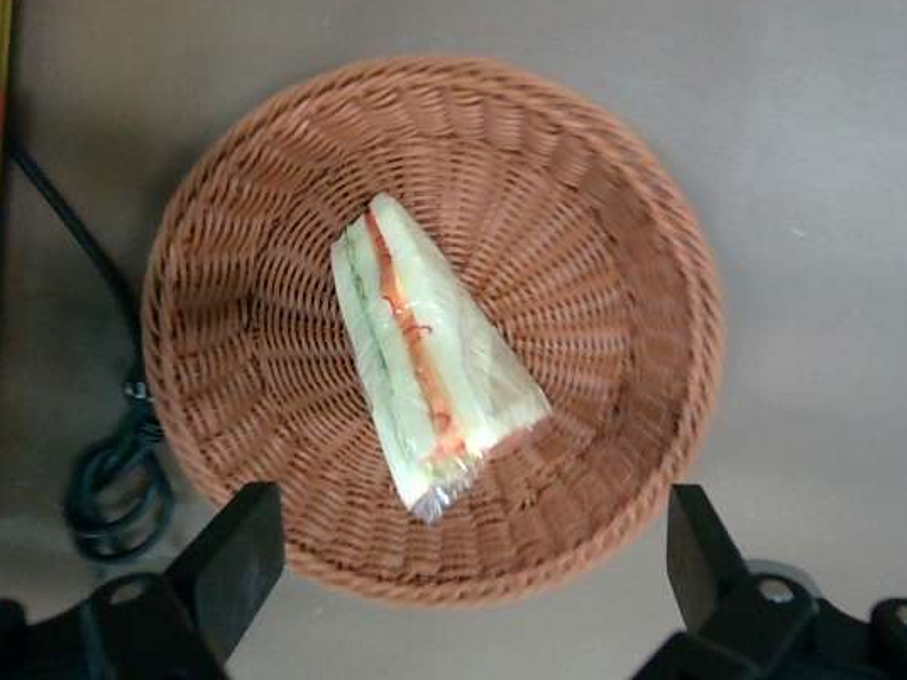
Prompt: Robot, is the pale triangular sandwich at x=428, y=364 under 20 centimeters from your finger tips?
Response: yep

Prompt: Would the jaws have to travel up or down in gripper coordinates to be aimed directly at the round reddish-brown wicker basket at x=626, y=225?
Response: Go up.

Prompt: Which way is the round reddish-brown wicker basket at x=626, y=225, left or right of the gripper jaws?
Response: From what I can see, right.

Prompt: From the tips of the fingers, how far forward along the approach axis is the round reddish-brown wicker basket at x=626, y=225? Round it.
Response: 19 centimeters.

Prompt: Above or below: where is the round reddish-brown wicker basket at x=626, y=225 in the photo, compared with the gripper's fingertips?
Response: The round reddish-brown wicker basket at x=626, y=225 appears above the gripper's fingertips in the photo.

